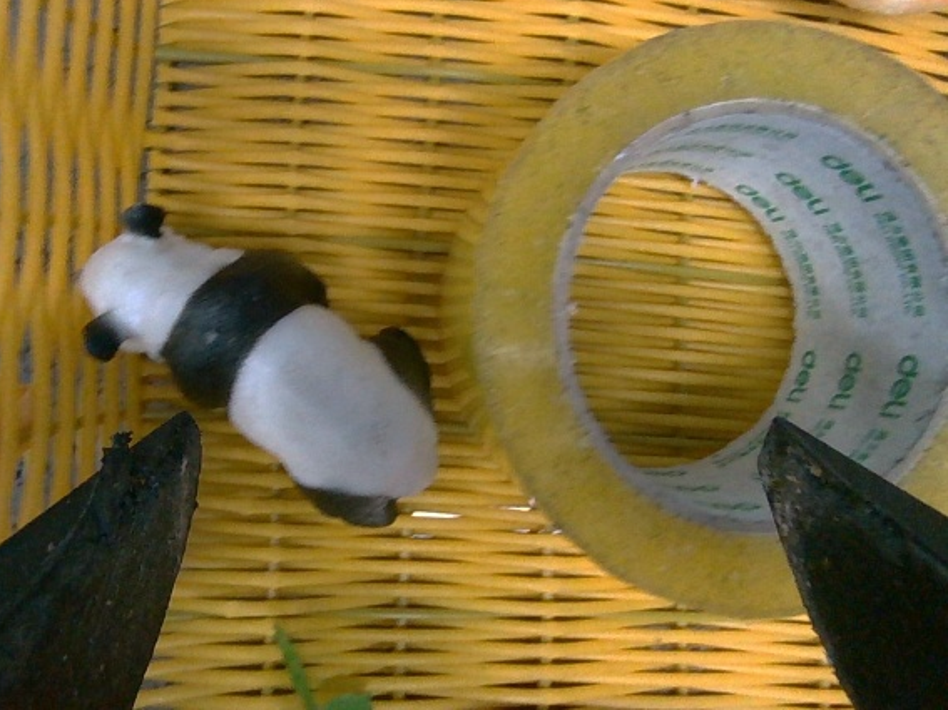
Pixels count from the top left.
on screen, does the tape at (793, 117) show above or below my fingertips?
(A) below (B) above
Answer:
B
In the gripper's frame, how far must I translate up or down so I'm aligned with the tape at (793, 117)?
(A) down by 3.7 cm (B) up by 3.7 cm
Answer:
B
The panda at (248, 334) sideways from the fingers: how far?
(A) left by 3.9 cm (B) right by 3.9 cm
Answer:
A
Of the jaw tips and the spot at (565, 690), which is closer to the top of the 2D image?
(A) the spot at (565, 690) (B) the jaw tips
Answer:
B
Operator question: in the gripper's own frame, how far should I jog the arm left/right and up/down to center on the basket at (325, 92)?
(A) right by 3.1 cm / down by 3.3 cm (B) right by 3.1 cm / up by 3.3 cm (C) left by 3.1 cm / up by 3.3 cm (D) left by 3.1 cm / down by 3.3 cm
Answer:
C
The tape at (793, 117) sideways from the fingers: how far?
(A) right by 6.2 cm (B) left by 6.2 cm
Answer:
A
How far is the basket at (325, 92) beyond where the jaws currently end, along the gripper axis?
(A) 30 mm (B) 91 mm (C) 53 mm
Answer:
B
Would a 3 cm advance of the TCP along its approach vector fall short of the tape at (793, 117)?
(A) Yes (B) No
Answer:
A
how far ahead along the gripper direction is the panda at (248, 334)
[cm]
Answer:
2.1 cm
